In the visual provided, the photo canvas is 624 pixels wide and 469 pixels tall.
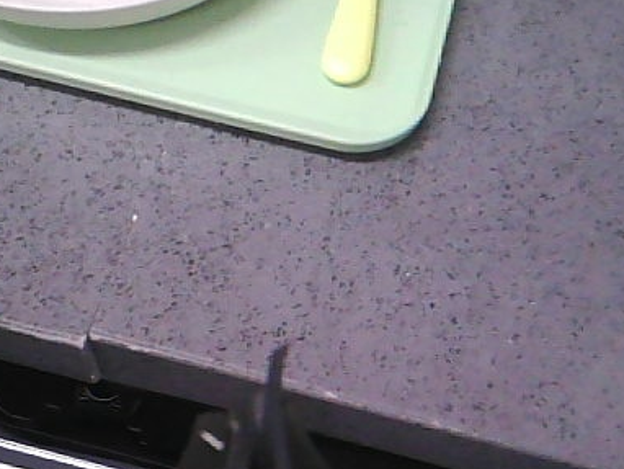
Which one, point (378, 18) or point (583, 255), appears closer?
point (583, 255)

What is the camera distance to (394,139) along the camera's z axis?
0.350 metres

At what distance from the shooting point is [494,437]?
296 mm

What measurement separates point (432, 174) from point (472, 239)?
3.6cm

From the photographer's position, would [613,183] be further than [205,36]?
No

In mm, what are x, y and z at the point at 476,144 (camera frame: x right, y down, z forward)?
(72, -40, 368)

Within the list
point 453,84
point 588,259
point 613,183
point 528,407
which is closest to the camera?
point 528,407

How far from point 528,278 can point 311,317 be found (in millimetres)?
89

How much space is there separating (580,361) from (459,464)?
60 mm

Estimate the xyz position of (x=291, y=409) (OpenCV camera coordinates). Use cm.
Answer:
(-0.8, 6.8, 31.1)

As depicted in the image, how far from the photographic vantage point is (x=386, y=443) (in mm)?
317

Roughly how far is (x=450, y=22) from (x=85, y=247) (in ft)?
0.695

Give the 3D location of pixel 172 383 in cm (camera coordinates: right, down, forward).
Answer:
(-5.6, 6.0, 31.9)

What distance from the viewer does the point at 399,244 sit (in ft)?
1.104

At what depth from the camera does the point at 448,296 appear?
325 millimetres

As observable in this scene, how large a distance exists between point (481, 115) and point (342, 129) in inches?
2.57

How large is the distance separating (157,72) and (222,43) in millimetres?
36

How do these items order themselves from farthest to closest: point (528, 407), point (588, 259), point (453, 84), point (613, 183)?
point (453, 84), point (613, 183), point (588, 259), point (528, 407)

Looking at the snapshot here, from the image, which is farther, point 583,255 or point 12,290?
point 583,255

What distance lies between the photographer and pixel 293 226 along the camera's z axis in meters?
0.337

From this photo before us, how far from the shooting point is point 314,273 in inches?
12.82

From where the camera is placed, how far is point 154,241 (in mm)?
328

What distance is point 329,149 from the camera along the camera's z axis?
360mm
